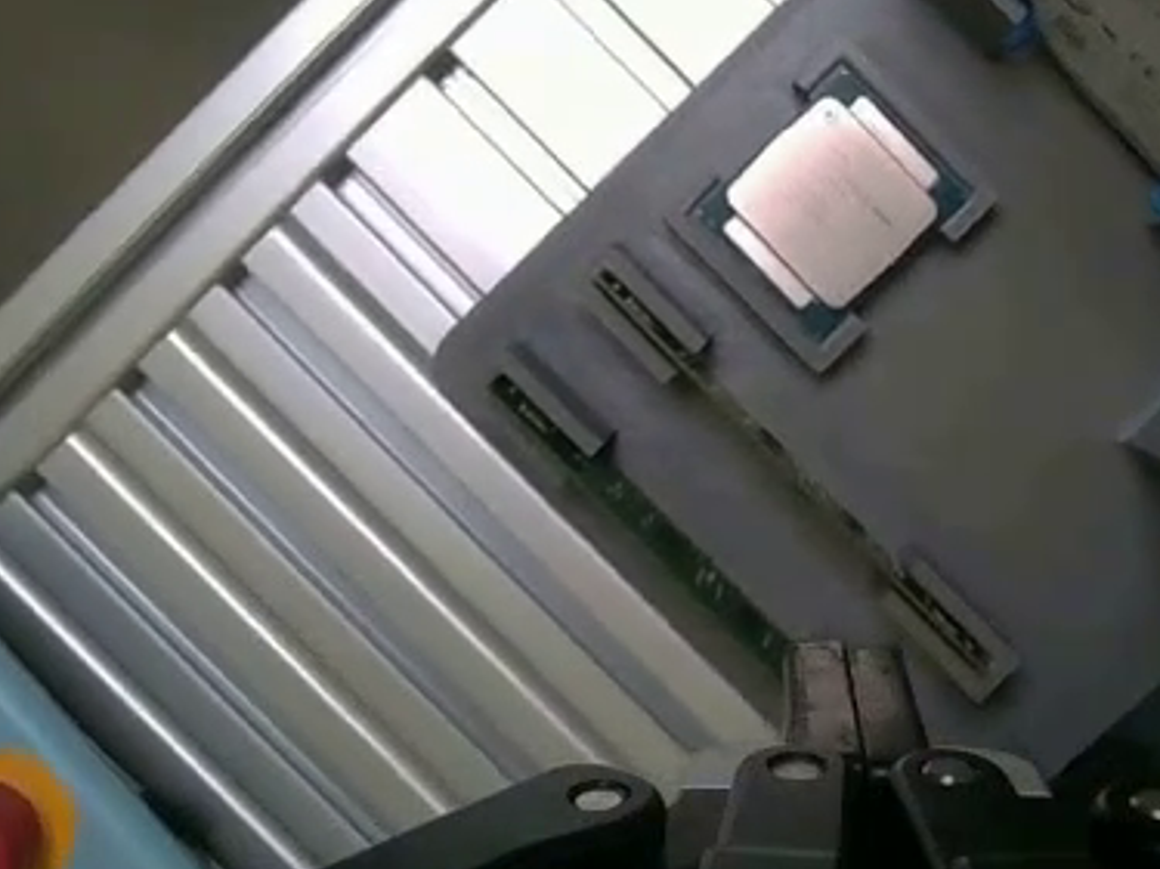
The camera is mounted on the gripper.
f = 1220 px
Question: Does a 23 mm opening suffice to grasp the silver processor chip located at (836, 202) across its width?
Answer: No

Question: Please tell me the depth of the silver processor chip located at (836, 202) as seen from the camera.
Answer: 30.3 cm

